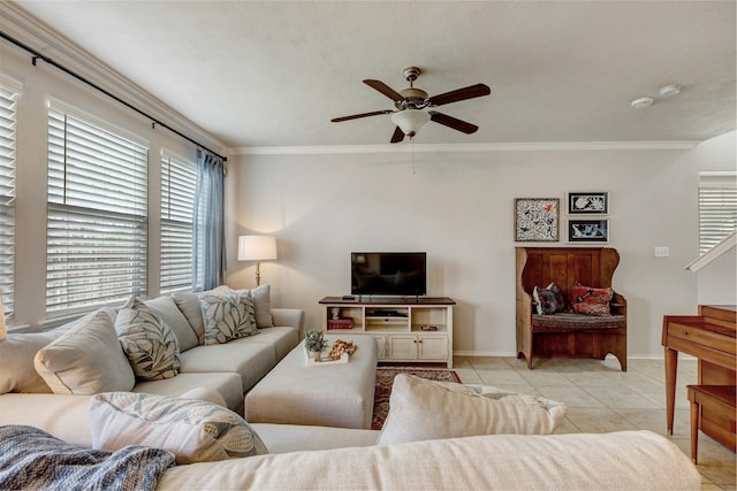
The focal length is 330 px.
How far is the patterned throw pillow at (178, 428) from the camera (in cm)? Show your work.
Endpoints: (89, 421), (261, 439)
Real size ≈ 38.5 cm
Size in pixels = √((261 − 89)² + (439 − 421)²) = 173 px
Depth = focal length × real size / size in pixels = 330 × 38.5 / 173 = 73.4 cm
